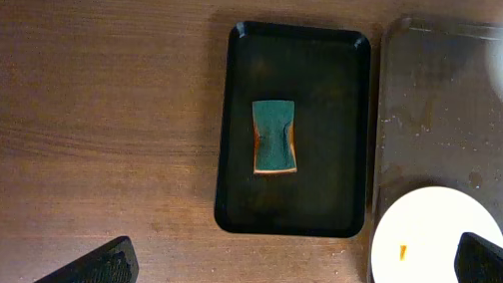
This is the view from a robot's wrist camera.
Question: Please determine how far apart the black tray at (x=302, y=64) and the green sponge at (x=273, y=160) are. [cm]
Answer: Estimated: 15 cm.

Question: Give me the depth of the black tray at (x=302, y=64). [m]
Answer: Around 0.46 m.

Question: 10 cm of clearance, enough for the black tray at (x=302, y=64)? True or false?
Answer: False

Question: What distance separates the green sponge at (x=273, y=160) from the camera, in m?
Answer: 0.42 m.

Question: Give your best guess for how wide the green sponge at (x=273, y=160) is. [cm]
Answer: 5 cm

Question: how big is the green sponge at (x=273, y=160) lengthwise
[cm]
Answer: That's around 9 cm.

